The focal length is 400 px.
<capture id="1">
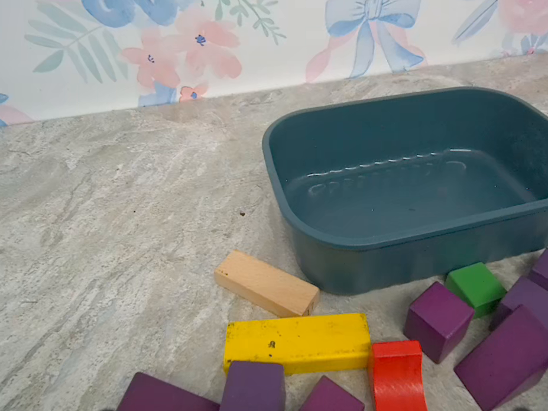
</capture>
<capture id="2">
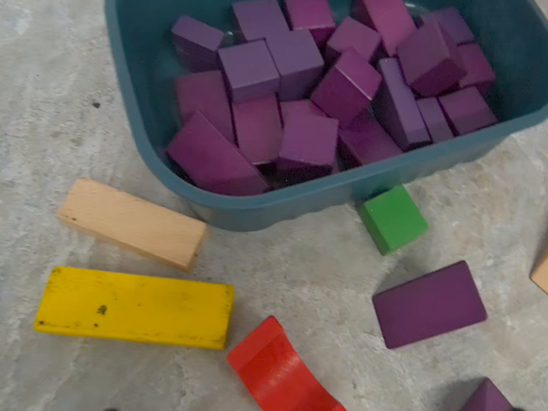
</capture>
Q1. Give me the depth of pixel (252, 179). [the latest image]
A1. ~21.8 cm.

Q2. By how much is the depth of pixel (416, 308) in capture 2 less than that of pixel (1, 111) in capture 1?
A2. 32.8 cm.

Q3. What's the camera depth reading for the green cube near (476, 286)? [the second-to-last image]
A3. ~26.1 cm.

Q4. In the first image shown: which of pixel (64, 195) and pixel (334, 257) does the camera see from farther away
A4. Pixel (64, 195).

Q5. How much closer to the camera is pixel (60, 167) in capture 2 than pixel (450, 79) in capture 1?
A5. 27.2 cm.

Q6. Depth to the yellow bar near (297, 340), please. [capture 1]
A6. ~24.7 cm.

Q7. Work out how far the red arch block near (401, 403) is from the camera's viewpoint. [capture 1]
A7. ~21.6 cm.

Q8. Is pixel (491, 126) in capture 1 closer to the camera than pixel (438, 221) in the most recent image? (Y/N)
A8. N.

